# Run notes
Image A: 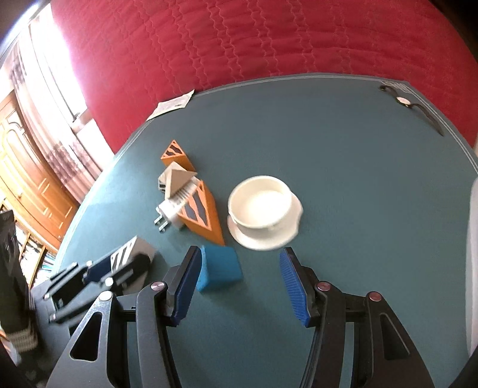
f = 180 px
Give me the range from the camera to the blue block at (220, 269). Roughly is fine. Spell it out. One hundred twenty-seven millimetres.
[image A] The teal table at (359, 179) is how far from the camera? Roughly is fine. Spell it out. One hundred fifty-two millimetres.
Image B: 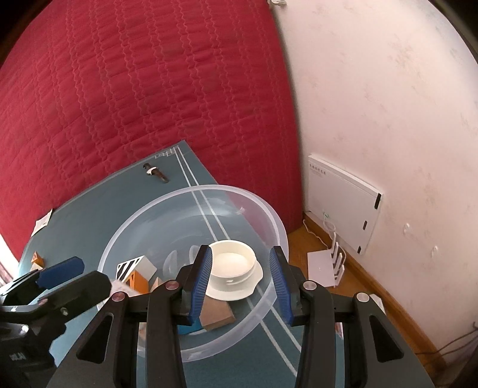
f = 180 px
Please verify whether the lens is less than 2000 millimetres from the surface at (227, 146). Yes.
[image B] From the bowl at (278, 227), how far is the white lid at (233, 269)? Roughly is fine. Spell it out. Sixty millimetres.
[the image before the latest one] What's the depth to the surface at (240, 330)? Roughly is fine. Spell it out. One hundred six millimetres.
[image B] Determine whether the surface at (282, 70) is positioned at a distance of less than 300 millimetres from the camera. No.
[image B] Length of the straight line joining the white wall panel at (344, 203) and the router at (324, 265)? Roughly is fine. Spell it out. Three hundred sixty-one millimetres.
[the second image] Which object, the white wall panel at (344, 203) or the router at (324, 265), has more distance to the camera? The router.
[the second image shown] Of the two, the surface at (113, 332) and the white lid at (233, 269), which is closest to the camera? The surface at (113, 332).
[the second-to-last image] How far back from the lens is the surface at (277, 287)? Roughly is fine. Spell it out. One hundred nineteen millimetres.
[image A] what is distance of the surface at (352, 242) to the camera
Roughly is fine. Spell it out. One hundred twenty-one millimetres.
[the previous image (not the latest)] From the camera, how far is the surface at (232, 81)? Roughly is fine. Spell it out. Four hundred thirty-seven millimetres.
